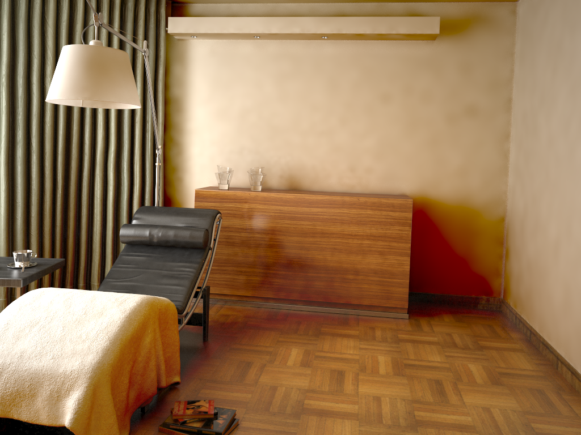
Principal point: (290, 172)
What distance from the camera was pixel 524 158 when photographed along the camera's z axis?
12.0 feet

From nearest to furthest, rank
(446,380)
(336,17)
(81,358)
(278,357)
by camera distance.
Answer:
(81,358) → (446,380) → (278,357) → (336,17)

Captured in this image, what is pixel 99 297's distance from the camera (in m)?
2.28

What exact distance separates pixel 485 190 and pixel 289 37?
2.03 m

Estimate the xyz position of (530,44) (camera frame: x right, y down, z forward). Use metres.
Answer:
(1.74, -0.93, 3.63)

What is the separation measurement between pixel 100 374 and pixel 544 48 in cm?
323

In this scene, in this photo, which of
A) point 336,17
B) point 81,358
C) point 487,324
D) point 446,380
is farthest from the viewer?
point 336,17

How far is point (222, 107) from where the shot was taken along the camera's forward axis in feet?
14.2

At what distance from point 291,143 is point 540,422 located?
105 inches

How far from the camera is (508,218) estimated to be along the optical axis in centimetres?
398

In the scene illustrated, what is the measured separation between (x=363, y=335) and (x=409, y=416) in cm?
104

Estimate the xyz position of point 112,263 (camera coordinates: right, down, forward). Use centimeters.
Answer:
(-142, 72, 399)

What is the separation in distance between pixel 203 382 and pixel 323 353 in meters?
0.78

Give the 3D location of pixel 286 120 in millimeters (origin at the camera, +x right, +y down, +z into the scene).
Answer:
(-31, -439, 4258)

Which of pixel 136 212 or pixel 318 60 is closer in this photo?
pixel 136 212

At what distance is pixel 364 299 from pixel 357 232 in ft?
1.68

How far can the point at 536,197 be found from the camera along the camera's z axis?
133 inches

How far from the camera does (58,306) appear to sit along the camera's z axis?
7.22ft

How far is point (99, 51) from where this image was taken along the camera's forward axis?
2.38 m

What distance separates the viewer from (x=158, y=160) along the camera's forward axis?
3.68 m

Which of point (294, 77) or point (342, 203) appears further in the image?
point (294, 77)

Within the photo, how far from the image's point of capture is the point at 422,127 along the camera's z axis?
4106mm
